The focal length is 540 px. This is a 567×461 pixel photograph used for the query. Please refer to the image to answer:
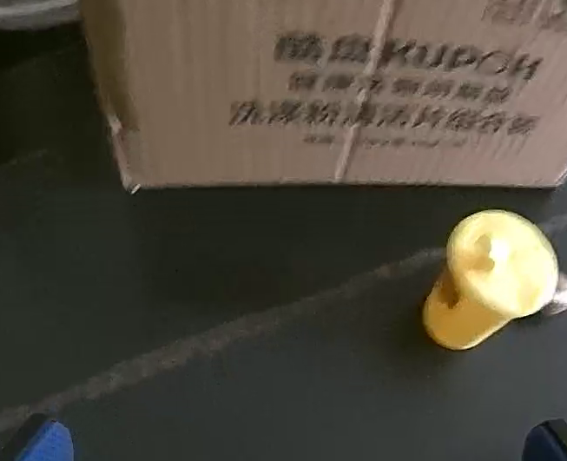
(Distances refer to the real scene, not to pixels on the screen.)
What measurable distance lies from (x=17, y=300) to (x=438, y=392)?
19.1 cm

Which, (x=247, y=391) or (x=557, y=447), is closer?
(x=557, y=447)

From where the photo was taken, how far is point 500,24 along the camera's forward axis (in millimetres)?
173

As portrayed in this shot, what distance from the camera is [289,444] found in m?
0.199

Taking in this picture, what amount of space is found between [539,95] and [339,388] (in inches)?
5.92

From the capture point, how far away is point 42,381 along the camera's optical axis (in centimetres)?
20.3

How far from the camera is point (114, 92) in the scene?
0.638ft

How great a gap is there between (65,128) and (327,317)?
0.570 feet

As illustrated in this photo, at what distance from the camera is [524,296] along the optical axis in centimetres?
17.7

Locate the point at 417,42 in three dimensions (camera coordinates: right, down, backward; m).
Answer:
(0.048, -0.068, -0.182)

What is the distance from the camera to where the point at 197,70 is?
0.188 m

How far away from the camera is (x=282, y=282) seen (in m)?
0.235

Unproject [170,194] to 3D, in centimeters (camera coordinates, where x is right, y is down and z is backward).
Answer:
(-5.4, -1.8, -25.5)

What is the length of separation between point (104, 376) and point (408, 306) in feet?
0.443

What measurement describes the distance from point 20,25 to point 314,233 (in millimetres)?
246

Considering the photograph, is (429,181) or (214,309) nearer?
(214,309)

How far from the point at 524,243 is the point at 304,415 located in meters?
0.109

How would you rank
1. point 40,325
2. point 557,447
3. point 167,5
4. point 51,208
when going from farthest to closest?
point 51,208 > point 40,325 > point 167,5 > point 557,447

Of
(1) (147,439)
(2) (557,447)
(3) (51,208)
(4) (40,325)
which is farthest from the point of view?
(3) (51,208)

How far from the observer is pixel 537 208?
0.269 m

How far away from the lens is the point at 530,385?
8.53 inches

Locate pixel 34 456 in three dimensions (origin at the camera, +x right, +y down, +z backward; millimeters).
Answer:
(-49, 43, -89)

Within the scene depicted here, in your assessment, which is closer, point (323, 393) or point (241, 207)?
point (323, 393)
